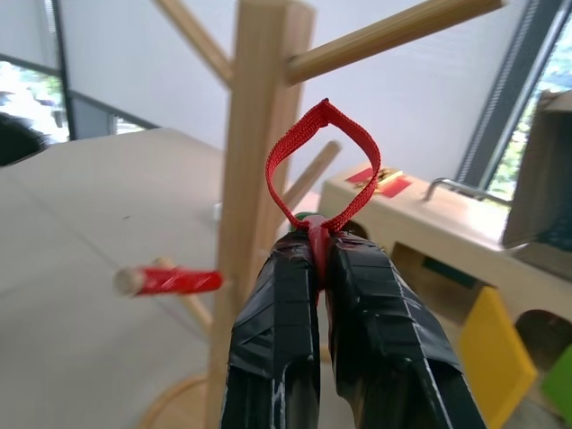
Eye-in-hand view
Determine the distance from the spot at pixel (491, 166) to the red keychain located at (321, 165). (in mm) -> 515 millimetres or so.
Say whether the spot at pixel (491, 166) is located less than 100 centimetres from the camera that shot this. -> Yes
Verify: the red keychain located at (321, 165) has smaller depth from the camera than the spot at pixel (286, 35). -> No
